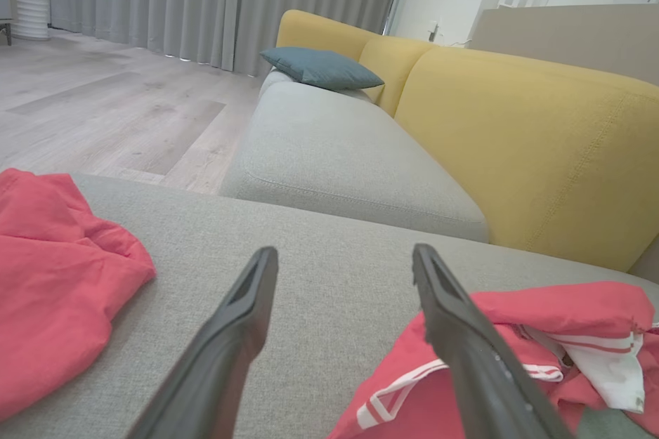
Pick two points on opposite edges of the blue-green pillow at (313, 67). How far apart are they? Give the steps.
True size ≈ 56.6 cm
Opposite edges: (268, 61), (378, 77)
Apparent size = √((378 - 268)² + (77 - 61)²) = 111 px
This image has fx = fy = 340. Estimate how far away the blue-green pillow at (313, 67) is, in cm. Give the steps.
Depth = focal length × true size / apparent size = 340 × 56.6 / 111 = 173.4 cm
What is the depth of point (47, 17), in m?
2.474
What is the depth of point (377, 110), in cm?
148.8
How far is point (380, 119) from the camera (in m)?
1.299
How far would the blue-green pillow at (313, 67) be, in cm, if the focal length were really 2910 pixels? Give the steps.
Depth = focal length × true size / apparent size = 2910 × 56.6 / 111 = 1483.8 cm
